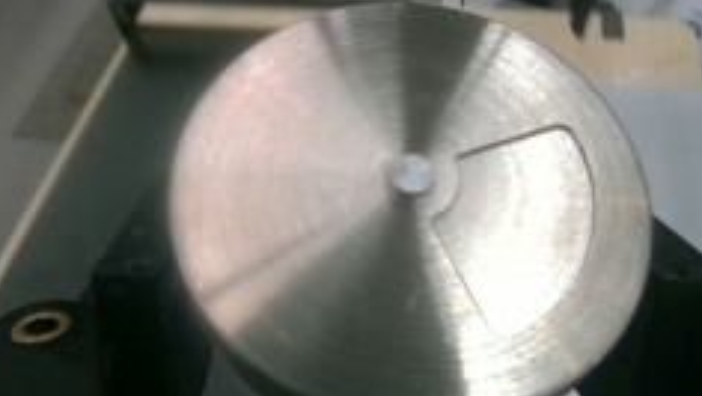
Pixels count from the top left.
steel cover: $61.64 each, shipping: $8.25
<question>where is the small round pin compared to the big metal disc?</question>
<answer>in the middle of the disc</answer>
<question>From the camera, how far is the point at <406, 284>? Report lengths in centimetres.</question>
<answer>About 7.0 centimeters.</answer>
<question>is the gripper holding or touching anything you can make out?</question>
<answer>it's hard to tell, since no gripper fingers can be clearly made out in the photo.</answer>
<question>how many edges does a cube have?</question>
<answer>a cube has 12 edges.</answer>
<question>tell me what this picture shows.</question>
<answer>a round, shiny brushed-metal disc with a wedge-shaped recess sits in front of some dark parts and a pale wooden piece.</answer>
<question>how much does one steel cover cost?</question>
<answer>one steel cover costs $61.64.</answer>
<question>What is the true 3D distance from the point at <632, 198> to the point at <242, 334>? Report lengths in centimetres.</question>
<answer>It's about 4.7 centimeters.</answer>
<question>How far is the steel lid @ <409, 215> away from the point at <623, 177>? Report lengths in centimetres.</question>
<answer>2.6 centimeters</answer>
